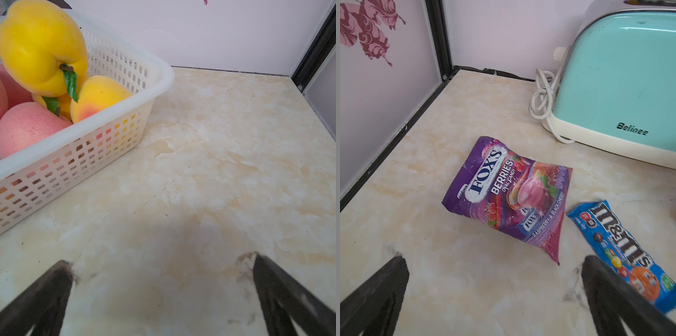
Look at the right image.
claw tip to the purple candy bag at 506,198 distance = 16 centimetres
